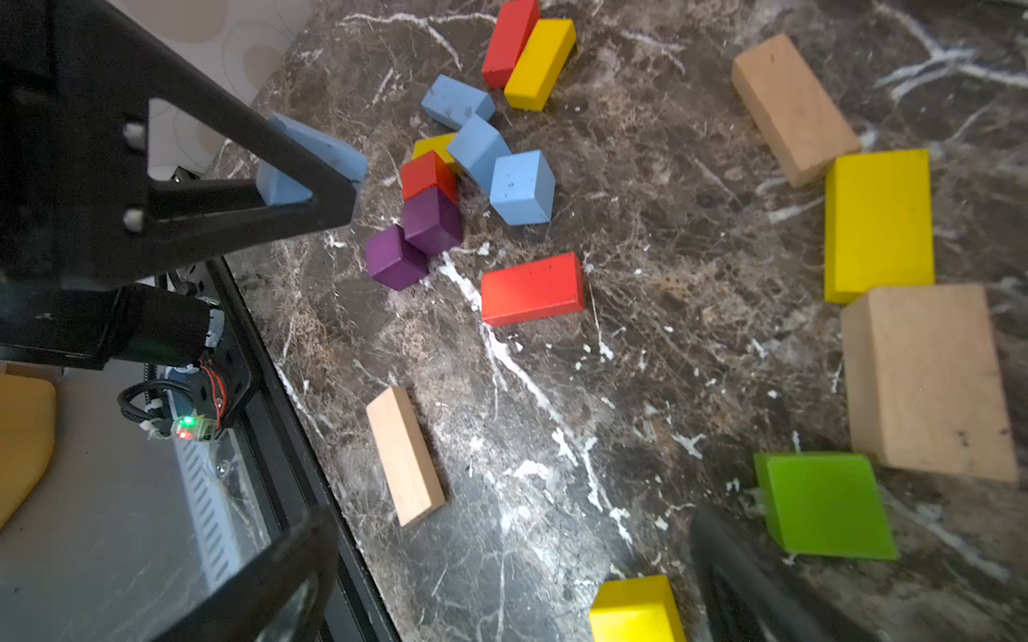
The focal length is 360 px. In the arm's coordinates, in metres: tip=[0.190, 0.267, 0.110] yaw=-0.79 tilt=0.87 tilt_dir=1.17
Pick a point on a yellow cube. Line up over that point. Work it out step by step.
Yellow cube: at (636, 609)
Spot straight below the gripper: (595, 489)
Error right in the image: about 0.020 m
Error up in the image: about -0.037 m
Image right, in the arm's axes = (cos(yaw), sin(yaw)) = (cos(-0.79), sin(-0.79)) = (0.704, -0.710)
Image up, in the arm's axes = (-sin(yaw), cos(yaw)) = (0.710, 0.704)
Move = error right * image right + error up * image up = 0.020 * (0.704, -0.710) + (-0.037) * (0.710, 0.704) = (-0.012, -0.040) m
Target = tip + move = (0.190, 0.267) + (-0.012, -0.040) = (0.178, 0.227) m
Distance to move = sqrt((-0.012)^2 + (-0.040)^2) = 0.042 m
Lined up before moving (within 0.02 m)? 0.042 >= 0.02, so no
